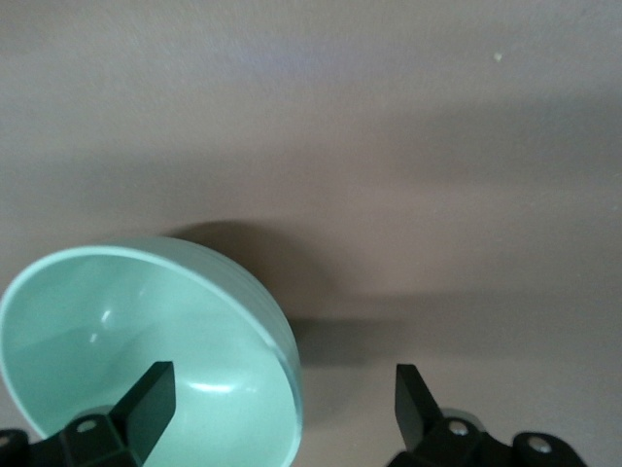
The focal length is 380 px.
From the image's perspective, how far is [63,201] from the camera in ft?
0.624

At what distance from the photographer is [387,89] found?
0.147 meters

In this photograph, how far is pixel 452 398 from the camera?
7.68 inches

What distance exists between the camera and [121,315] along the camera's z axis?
0.194 meters

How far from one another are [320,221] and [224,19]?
91mm

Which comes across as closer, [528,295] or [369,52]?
[369,52]

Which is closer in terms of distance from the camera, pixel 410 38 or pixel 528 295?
pixel 410 38

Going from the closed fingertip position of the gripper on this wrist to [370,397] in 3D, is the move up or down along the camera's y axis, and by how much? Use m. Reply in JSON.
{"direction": "down", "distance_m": 0.028}

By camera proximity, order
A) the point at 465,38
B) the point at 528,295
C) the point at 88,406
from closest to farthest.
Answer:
the point at 465,38, the point at 528,295, the point at 88,406

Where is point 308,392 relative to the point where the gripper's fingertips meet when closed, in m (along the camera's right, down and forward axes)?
(0.008, 0.028, 0.045)

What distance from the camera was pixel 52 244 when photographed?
20.2 centimetres

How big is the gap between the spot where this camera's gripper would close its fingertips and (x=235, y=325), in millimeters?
44

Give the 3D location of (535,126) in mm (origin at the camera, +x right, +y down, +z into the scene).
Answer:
(85, -42, 144)

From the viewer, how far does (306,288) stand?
0.185m

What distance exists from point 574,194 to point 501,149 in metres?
0.035

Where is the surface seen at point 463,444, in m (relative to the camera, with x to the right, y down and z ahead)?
(0.039, 0.055, 0.098)

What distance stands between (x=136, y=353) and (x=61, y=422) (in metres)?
0.044

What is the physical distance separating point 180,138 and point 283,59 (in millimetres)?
58

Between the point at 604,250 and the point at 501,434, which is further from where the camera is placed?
the point at 501,434

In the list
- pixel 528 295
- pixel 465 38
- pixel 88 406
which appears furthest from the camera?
pixel 88 406

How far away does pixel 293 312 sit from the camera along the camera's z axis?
0.628 feet

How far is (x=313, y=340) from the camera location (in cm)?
19.5

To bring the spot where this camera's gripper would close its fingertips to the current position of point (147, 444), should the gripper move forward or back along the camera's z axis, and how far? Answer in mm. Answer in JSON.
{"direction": "back", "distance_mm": 39}

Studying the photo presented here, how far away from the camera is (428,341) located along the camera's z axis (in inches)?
7.29

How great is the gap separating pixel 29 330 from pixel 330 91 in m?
0.170

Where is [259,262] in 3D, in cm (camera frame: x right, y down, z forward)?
(-2.6, 1.3, 18.4)

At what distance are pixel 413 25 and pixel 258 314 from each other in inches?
4.73
